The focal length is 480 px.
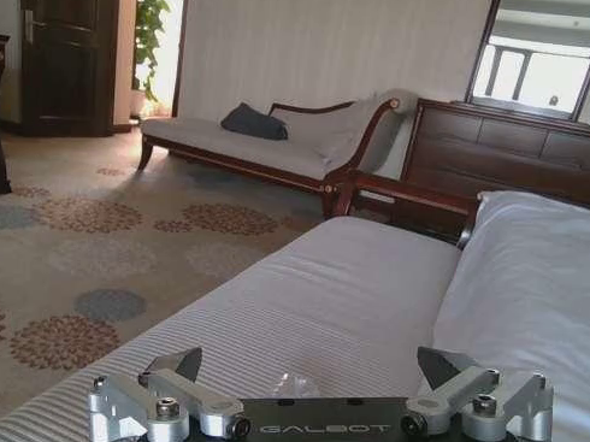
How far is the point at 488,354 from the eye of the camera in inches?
21.13

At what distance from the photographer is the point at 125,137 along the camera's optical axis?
4411 mm

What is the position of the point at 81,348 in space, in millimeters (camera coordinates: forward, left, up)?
(1316, 610, -363)

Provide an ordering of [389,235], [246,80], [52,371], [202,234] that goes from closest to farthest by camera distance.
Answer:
[52,371]
[389,235]
[202,234]
[246,80]

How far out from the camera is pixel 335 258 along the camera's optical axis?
3.866 ft

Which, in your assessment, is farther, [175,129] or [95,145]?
[95,145]

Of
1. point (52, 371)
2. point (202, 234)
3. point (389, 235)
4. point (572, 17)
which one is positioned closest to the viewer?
point (52, 371)

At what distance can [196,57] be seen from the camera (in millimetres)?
3812

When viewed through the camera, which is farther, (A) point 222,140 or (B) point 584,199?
(A) point 222,140

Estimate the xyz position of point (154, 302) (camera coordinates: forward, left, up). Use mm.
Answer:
(1651, 497, -289)

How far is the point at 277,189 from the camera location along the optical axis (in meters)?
3.589

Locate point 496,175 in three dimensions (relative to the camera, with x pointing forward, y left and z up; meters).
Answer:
(2.796, -1.164, 0.264)

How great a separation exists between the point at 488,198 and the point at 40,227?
72.32 inches

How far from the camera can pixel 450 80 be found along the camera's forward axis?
3.191 meters

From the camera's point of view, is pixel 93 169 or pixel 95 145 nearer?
pixel 93 169

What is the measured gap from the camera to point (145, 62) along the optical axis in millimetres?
4933

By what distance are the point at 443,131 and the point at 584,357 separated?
8.257 ft

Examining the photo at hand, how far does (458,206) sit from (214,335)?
3.336 feet

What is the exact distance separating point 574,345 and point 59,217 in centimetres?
223.8

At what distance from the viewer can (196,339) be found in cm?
72.9

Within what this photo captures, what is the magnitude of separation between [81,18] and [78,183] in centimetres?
174.0

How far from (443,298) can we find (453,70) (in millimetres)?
2576

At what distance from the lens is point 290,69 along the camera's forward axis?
11.739 ft
